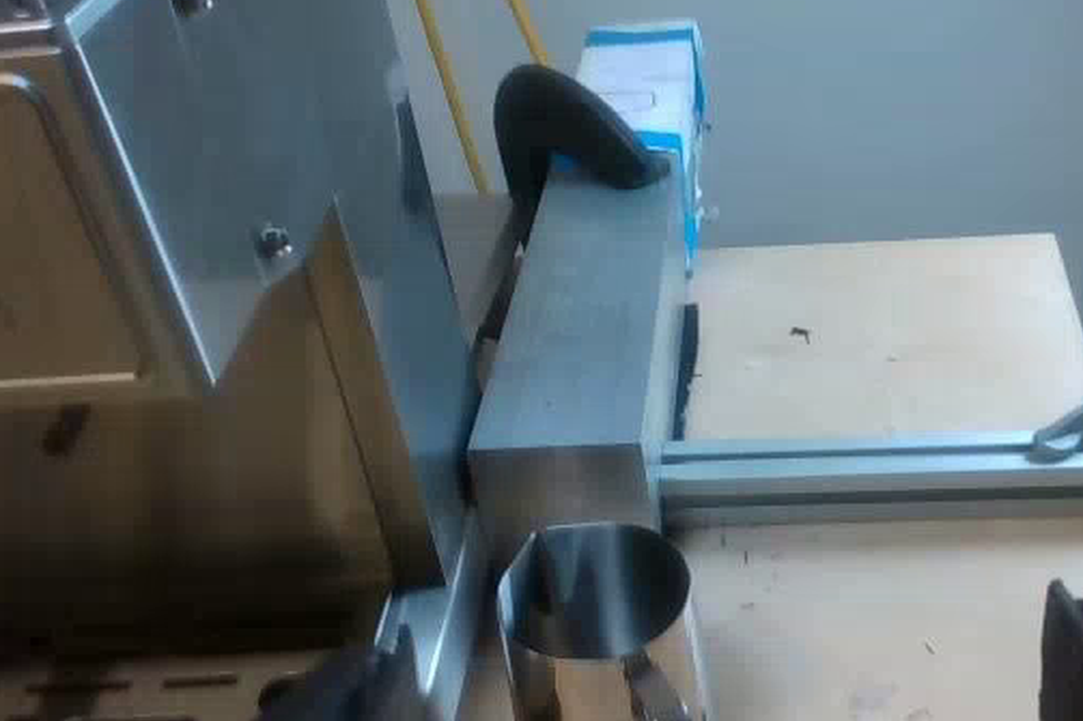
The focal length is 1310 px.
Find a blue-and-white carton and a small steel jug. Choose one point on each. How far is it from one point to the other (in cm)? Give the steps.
Blue-and-white carton: at (644, 87), depth ≈ 87.5 cm
Small steel jug: at (606, 670), depth ≈ 44.7 cm
Difference in the image plane ≈ 31.7 cm
Depth difference = 87.5 − 44.7 = 42.8 cm
Straight-line distance = √(difference in the image plane² + depth difference²) = √(31.7² + 42.8²) = 53.3 cm
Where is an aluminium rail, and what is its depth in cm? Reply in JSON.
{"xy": [922, 474], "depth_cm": 60.6}
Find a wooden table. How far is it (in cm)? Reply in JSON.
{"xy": [901, 343], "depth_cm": 74.4}
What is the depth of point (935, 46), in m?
1.172
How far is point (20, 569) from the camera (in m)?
0.539
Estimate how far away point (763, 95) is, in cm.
121.7
